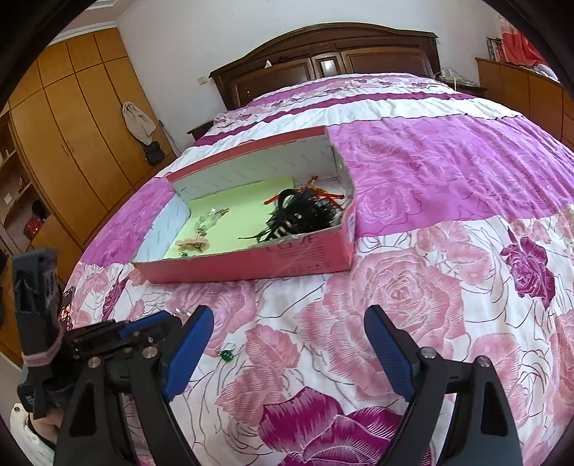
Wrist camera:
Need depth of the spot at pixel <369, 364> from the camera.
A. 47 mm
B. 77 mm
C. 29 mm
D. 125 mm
D
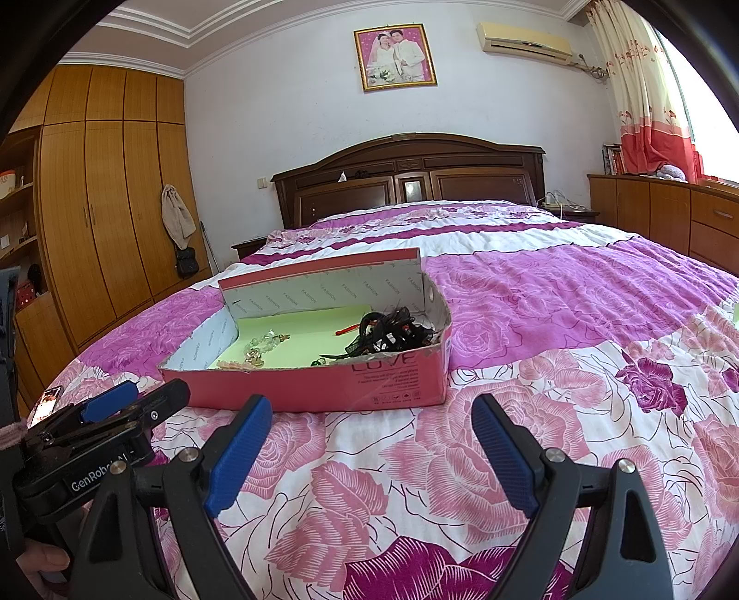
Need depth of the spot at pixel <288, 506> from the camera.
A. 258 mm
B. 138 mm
B
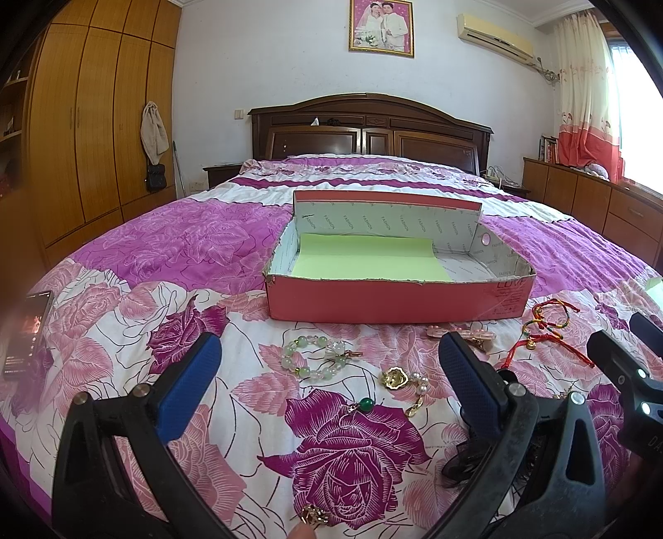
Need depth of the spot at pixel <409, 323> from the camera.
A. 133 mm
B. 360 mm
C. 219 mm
C
